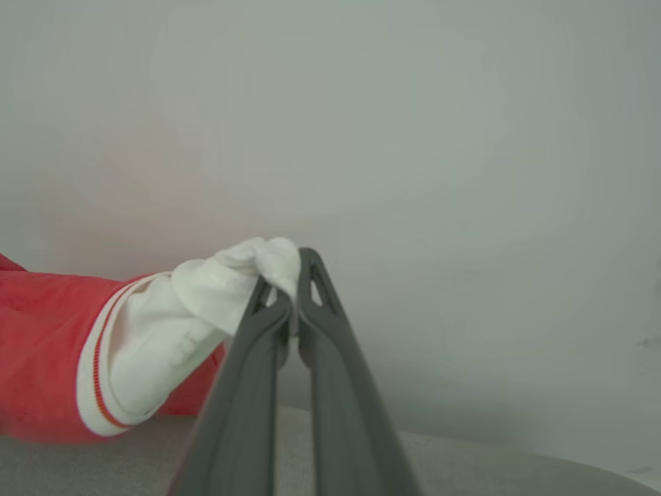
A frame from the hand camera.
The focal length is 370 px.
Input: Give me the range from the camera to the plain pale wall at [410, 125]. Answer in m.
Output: roughly 0.29 m
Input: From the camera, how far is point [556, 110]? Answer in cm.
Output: roughly 28 cm
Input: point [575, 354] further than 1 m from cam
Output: no
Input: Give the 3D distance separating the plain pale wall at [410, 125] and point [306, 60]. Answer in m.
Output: roughly 0.09 m
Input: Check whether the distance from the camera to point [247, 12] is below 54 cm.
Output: yes
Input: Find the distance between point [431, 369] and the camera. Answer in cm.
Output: roughly 46 cm
